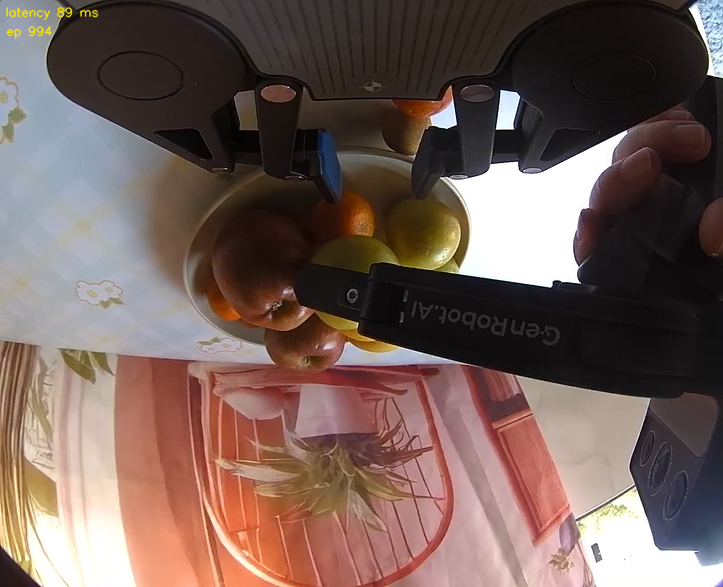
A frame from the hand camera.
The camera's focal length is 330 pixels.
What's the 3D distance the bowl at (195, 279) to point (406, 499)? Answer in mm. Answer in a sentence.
The bowl at (195, 279) and point (406, 499) sit about 465 mm from each other.

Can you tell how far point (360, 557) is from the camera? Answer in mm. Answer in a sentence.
Point (360, 557) sits 343 mm from the camera.

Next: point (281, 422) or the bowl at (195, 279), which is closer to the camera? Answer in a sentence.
Of point (281, 422) and the bowl at (195, 279), the one in front from the camera's view is the bowl at (195, 279).

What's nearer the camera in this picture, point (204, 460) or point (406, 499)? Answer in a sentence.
Of point (204, 460) and point (406, 499), the one in front from the camera's view is point (204, 460).

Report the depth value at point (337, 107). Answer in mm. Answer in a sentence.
The estimated depth of point (337, 107) from the camera is 160 mm.

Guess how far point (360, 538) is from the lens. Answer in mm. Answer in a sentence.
The estimated depth of point (360, 538) from the camera is 368 mm.

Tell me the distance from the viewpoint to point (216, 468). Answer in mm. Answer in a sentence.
The distance from the camera to point (216, 468) is 347 mm.

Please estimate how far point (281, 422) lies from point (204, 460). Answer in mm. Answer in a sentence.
Measured in 3D, the distance from point (281, 422) to point (204, 460) is 129 mm.

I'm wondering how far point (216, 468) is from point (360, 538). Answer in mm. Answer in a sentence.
The actual distance between point (360, 538) and point (216, 468) is close to 222 mm.

